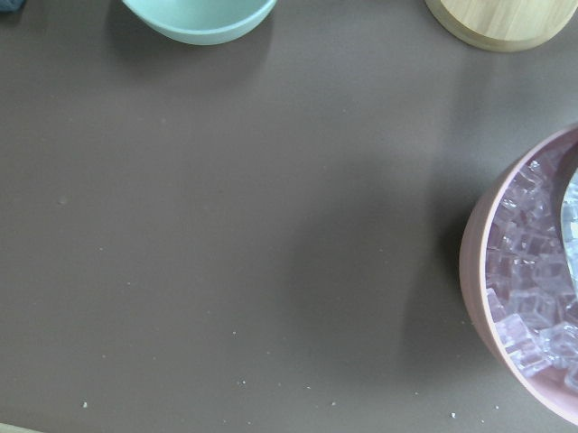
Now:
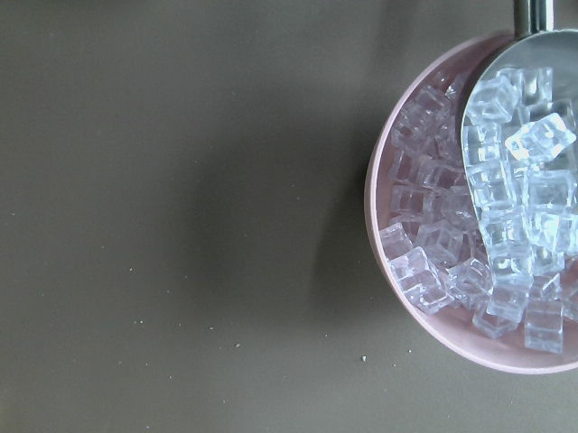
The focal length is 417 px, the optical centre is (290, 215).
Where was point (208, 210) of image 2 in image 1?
[303, 275]
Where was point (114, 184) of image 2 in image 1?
[218, 253]
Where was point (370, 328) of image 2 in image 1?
[458, 386]
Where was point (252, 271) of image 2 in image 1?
[345, 331]
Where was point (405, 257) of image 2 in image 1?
[503, 324]
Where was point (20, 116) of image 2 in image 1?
[135, 193]
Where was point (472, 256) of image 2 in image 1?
[562, 319]
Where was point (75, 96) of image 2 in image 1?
[183, 173]
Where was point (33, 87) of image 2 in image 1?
[147, 166]
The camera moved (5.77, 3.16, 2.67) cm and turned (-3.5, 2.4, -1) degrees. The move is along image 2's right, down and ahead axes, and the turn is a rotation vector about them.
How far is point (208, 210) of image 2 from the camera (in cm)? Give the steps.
Match in image 1: (303, 275)
Lens distortion: small
Corrected for the turn = (303, 275) rotated by (3.5, -2.4, 1) degrees = (285, 249)
Parallax in x = 285 − 208 = 77 px
Pixels from centre = 285 − 290 = -5 px
Depth = (focal length × move right − pixels from centre × move ahead) ÷ parallax = (417 × 5.77 − (-5) × 2.67) ÷ 77 = (2406.09 − (-13.35)) ÷ 77 = 2419.44 ÷ 77 = 31.4 cm
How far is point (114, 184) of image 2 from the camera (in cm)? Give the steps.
Match in image 1: (218, 253)
Lens distortion: small
Corrected for the turn = (218, 253) rotated by (3.5, -2.4, 1) degrees = (200, 226)
Parallax in x = 200 − 114 = 86 px
Pixels from centre = 200 − 290 = -90 px
Depth = (focal length × move right − pixels from centre × move ahead) ÷ parallax = (417 × 5.77 − (-90) × 2.67) ÷ 86 = (2406.09 − (-240.3)) ÷ 86 = 2646.39 ÷ 86 = 30.8 cm
